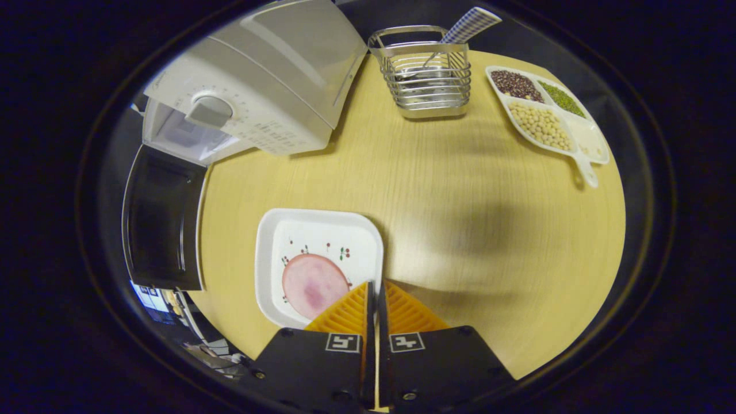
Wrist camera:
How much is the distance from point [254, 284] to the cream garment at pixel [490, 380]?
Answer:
I don't see any cream garment in this image.
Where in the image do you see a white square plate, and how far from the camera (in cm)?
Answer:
[310, 241], 17.2 cm
